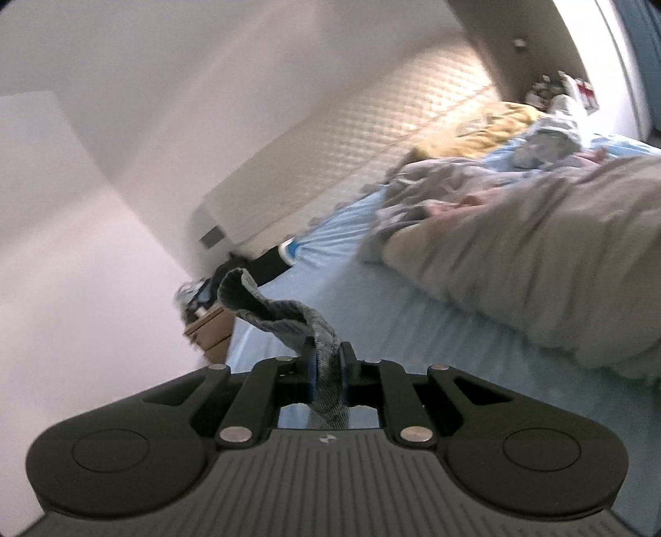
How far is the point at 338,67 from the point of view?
128.5cm

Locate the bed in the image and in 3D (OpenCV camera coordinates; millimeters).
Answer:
(372, 314), at (105, 103, 847)

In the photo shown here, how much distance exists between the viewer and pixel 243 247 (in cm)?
169.4

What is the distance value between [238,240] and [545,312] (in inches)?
62.28

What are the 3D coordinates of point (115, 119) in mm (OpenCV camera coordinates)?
(-1293, -931, 1312)

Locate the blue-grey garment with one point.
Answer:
(288, 322)

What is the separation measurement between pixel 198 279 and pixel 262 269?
26.44 inches

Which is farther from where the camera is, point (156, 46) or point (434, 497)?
point (156, 46)

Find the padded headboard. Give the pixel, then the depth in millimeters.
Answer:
(351, 136), 1393 millimeters

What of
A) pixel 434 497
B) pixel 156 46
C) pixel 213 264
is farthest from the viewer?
pixel 213 264

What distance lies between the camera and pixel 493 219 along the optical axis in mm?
472

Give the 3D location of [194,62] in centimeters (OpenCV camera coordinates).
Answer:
(-72.9, -112.6, 121.6)

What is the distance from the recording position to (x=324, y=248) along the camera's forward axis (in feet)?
4.571

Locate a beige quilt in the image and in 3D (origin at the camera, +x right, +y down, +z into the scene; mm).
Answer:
(537, 264), at (292, -18, 376)

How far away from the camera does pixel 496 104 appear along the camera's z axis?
49.43 inches

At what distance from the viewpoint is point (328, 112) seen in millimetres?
1334

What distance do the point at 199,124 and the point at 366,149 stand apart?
89.3cm

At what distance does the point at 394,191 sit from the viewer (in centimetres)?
122.0

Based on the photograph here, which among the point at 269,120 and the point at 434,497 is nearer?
the point at 434,497

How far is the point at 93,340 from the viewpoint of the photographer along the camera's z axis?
1005 mm

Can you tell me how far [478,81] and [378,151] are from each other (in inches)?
26.45
